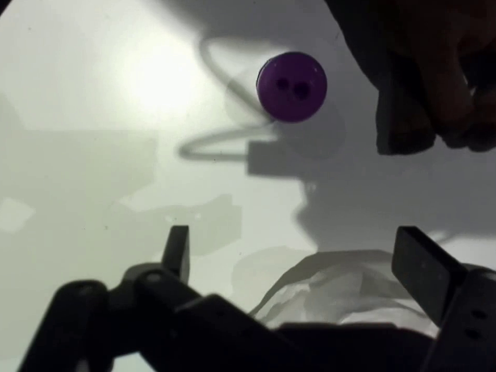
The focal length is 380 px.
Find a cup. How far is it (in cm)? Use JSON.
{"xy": [291, 87], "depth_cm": 25.1}
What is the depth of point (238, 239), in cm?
35.1
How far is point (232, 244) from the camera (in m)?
0.353
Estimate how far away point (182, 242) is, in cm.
13.8
